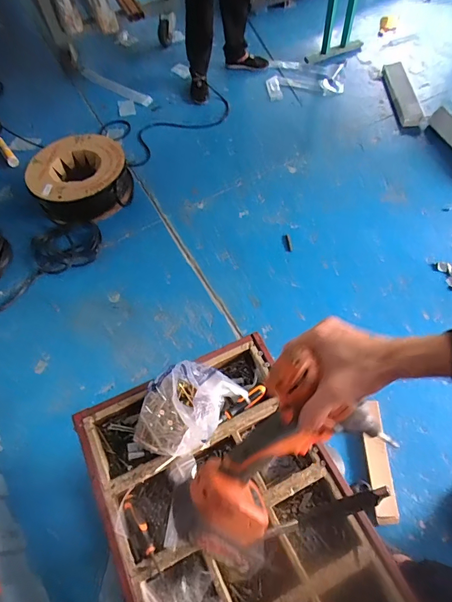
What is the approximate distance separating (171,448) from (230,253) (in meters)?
1.09

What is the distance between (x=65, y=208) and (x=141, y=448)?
4.496 ft

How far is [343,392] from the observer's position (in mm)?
368

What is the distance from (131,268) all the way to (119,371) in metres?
0.45

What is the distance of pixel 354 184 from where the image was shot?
1811 mm

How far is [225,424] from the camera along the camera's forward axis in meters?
0.62

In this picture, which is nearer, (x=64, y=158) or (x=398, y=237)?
(x=398, y=237)

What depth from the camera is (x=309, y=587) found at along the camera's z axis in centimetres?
50.5

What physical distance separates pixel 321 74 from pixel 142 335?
171.3 cm

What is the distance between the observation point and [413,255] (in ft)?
5.10

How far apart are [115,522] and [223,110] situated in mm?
2004

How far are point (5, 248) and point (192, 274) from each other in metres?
0.84

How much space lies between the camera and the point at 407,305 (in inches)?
58.15

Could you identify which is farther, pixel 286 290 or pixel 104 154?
pixel 104 154

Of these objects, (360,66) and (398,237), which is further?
(360,66)

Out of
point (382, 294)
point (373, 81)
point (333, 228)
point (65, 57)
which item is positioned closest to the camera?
point (382, 294)

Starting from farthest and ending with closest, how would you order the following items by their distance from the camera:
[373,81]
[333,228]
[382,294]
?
[373,81] > [333,228] > [382,294]

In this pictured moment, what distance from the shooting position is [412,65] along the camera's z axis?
6.821 feet

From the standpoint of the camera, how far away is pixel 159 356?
1435mm

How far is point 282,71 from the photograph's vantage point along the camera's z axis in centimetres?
217.4

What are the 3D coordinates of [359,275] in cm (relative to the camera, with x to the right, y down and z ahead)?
(54.0, -10.1, 153.2)

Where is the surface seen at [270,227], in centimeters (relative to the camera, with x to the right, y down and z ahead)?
(20.1, -32.7, 170.8)

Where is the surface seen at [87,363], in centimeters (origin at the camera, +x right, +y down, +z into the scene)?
(-52.3, 23.8, 142.9)
